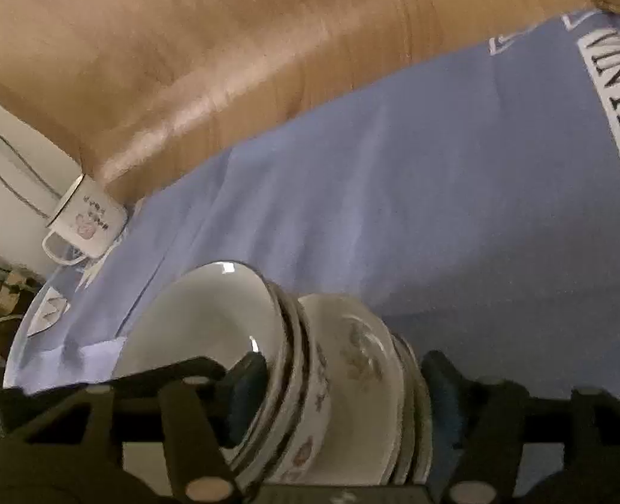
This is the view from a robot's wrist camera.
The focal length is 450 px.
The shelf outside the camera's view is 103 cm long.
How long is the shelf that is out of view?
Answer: 103 cm
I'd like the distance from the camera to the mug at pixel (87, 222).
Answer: 49.4 cm
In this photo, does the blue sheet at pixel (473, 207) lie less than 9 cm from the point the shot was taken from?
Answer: no
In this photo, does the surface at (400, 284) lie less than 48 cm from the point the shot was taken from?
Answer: yes
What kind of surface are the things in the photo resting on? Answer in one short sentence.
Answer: They are resting on a surface covered with a blue cloth.
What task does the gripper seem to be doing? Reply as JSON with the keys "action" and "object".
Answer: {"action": "grasping or handling", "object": "stacked dishes"}
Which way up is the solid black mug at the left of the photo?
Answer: Upright, but it's white, not solid black.
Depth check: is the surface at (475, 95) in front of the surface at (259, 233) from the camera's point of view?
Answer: yes
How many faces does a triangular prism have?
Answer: Five faces
